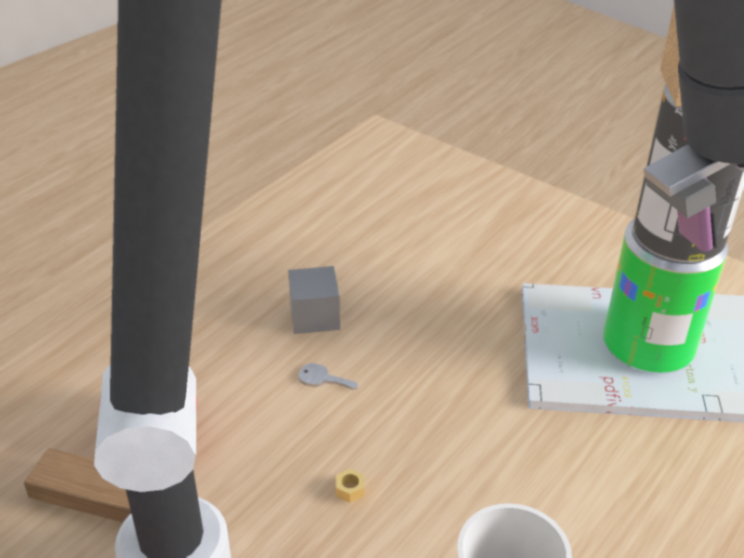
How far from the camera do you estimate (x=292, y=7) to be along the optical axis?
3380mm

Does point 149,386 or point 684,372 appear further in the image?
point 684,372

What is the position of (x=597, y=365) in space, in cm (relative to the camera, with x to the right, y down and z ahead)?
(17.8, 6.8, 77.8)

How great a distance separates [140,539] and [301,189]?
1.491 feet

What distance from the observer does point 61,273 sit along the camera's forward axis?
2283mm

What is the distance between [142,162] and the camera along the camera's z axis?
0.425 meters

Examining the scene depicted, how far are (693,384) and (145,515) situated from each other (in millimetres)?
427

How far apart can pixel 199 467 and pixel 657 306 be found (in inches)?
13.88

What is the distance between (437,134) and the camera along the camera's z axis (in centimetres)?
276.3

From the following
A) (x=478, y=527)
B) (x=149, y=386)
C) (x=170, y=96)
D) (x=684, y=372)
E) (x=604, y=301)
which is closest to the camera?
(x=170, y=96)

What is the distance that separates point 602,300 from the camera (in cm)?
83.7

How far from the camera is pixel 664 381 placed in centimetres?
76.5

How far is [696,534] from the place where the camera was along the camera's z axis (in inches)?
26.32

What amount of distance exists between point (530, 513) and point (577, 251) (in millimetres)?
369

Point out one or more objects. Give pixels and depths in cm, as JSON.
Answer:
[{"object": "cube", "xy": [314, 299], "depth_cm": 79.4}, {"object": "can", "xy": [658, 307], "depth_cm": 72.5}]

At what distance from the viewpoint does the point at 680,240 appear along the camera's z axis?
686mm

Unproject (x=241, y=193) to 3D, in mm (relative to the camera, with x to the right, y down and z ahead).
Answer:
(-335, -218, 2534)

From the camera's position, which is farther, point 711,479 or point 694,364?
point 694,364
